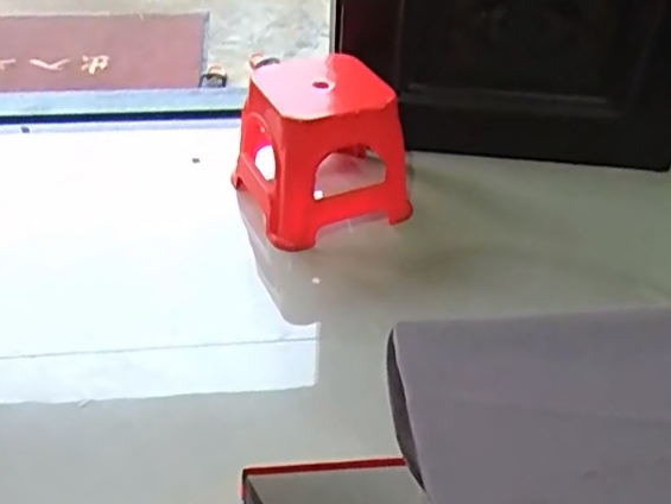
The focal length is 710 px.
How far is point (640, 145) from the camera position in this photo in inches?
63.39

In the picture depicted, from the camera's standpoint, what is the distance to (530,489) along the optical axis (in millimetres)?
445

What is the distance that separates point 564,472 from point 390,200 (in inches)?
41.10

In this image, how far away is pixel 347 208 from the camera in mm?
1437

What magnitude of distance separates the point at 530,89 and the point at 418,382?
116.4 cm

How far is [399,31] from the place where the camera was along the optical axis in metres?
1.486

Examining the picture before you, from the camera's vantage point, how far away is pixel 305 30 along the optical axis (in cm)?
253.9

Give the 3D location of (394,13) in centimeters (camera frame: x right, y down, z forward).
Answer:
(12.2, -48.9, 146.4)

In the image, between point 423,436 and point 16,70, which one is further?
point 16,70

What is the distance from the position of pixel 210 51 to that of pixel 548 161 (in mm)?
1220

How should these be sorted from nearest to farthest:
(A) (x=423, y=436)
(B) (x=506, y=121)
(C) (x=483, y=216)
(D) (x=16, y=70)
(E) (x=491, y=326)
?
(A) (x=423, y=436), (E) (x=491, y=326), (B) (x=506, y=121), (C) (x=483, y=216), (D) (x=16, y=70)

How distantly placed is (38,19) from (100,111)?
802 millimetres

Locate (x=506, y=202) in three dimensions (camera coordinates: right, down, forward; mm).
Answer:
(419, -121, 1746)

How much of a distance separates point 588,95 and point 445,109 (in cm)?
30.4

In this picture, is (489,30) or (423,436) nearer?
(423,436)

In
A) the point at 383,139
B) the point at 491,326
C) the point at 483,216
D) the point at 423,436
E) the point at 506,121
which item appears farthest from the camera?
the point at 483,216

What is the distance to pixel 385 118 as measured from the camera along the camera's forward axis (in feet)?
4.477

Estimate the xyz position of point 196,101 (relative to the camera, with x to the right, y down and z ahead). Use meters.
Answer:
(-0.390, -0.422, 2.002)

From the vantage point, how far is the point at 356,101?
1.359 m

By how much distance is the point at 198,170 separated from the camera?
1731 millimetres

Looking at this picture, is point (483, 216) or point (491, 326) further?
point (483, 216)

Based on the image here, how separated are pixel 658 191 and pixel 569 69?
349mm

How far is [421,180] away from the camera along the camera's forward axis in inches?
67.19
